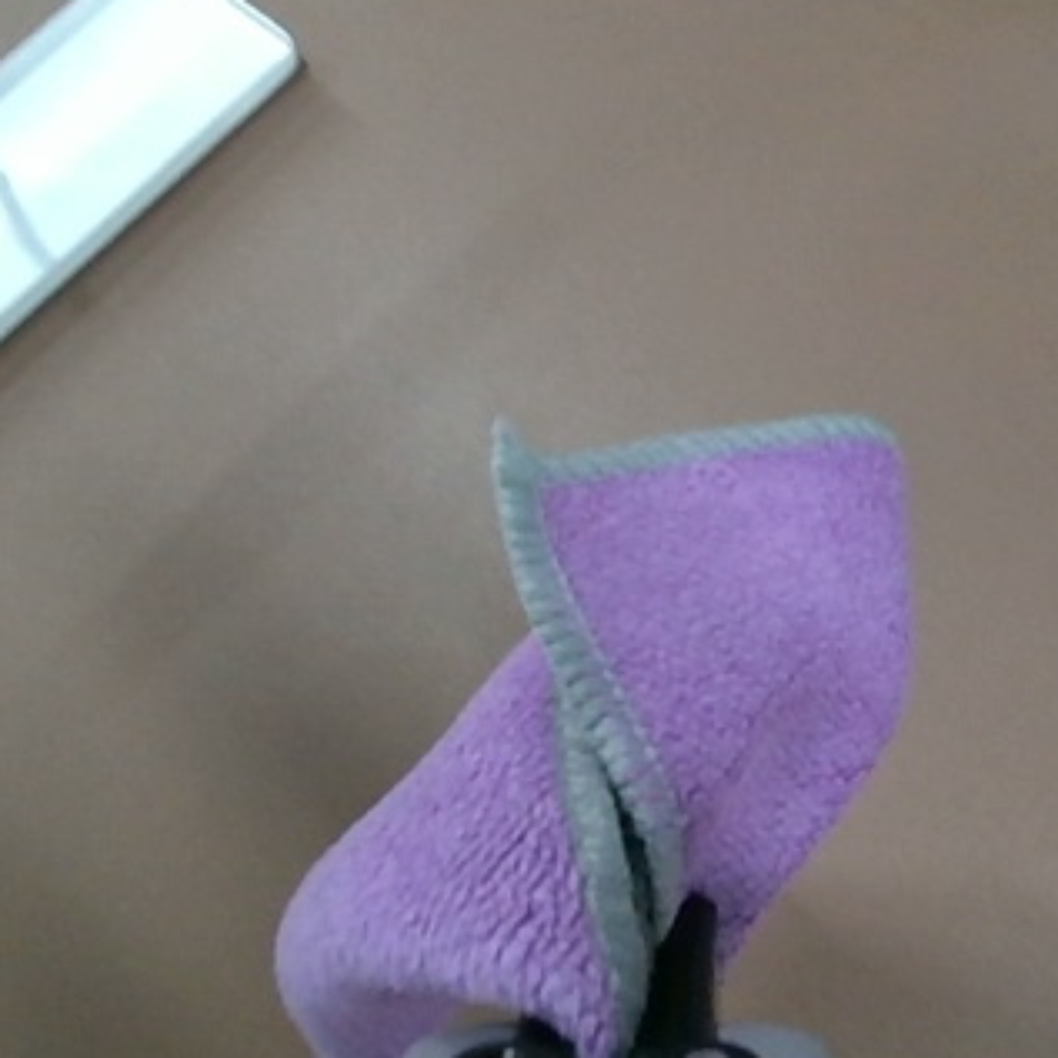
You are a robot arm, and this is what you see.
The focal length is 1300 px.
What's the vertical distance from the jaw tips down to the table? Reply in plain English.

The drop is 0.230 metres.

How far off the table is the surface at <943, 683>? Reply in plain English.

It's 0.000 metres up.

